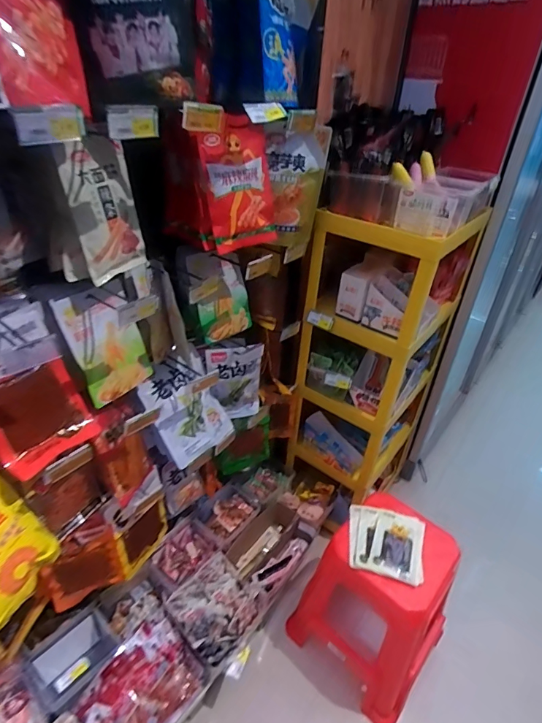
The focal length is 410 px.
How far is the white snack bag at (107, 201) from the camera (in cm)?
76.9
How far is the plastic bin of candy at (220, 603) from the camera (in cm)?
120.8
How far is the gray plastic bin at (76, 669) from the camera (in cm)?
109.6
